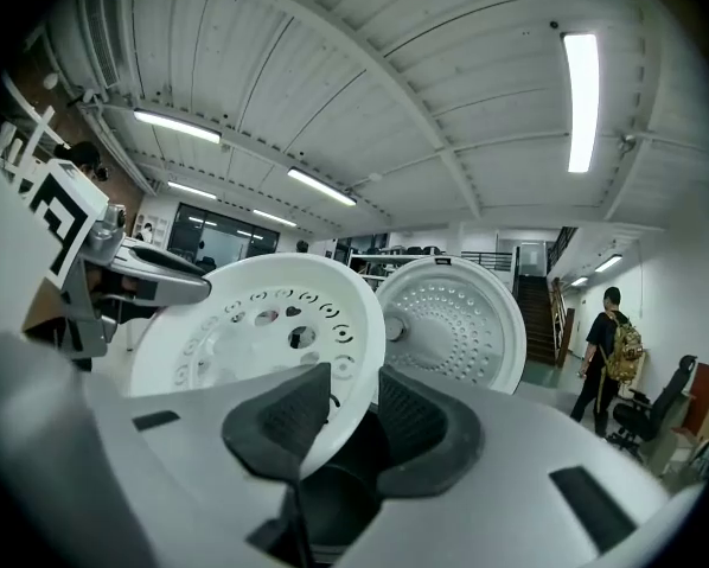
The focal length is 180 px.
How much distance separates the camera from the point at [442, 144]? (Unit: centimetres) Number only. 136
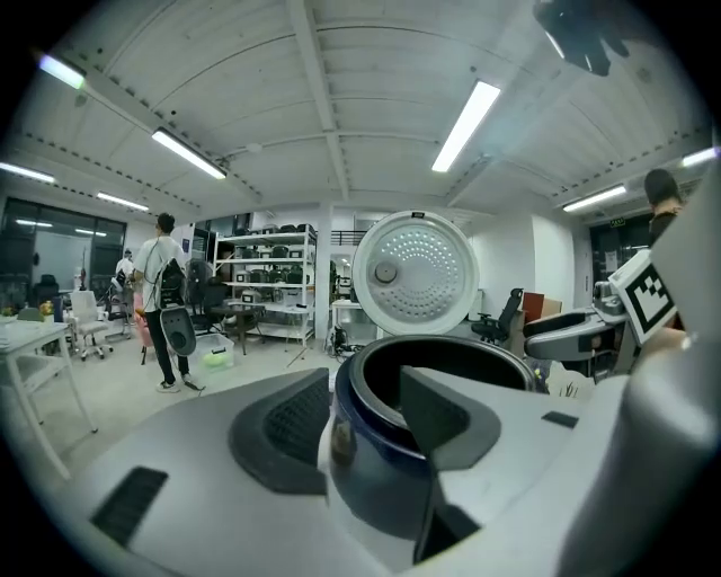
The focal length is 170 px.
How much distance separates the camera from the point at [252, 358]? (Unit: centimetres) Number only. 192
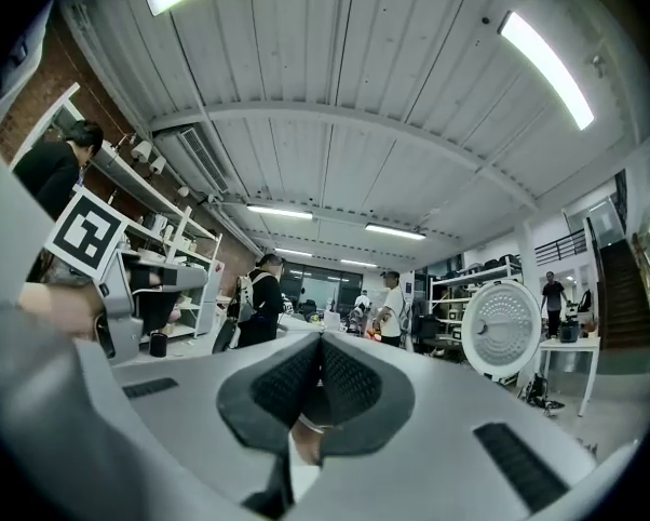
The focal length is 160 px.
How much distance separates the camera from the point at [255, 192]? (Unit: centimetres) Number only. 284
